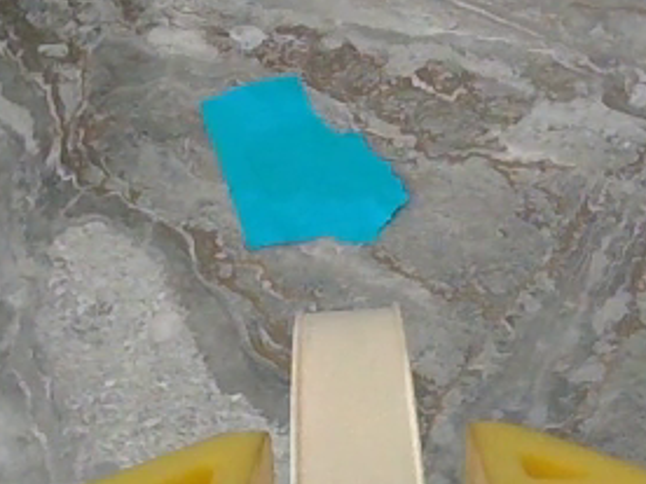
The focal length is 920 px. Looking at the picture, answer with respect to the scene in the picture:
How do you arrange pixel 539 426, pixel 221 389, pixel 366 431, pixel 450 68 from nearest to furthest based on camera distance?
pixel 366 431 → pixel 539 426 → pixel 221 389 → pixel 450 68

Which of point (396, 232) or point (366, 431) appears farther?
point (396, 232)

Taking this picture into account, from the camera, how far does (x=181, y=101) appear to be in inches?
15.22

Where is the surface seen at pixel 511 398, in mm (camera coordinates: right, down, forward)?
(60, 49, 296)

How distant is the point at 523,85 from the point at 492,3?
0.151ft

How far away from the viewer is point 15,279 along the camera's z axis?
1.183 ft

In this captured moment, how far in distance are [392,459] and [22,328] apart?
0.227m

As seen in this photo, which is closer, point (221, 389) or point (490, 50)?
point (221, 389)

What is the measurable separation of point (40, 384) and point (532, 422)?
171mm

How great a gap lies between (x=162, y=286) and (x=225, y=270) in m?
0.024

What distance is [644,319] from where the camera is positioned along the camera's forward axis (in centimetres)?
29.9

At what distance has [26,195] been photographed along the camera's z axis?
379 mm

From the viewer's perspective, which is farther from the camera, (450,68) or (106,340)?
(450,68)

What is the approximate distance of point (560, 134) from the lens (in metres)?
0.338

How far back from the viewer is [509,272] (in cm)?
31.7

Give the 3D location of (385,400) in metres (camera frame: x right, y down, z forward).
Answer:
(0.011, 0.028, 0.166)

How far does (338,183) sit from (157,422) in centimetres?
10.7

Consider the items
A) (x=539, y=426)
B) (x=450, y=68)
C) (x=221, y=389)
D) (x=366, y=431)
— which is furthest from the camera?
(x=450, y=68)

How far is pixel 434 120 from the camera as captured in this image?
35.4 centimetres

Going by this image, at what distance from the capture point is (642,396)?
0.288 meters

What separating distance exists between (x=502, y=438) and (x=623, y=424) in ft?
0.700

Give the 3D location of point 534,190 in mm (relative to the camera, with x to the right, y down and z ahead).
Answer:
(77, -19, 330)

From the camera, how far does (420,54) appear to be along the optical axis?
0.371 metres
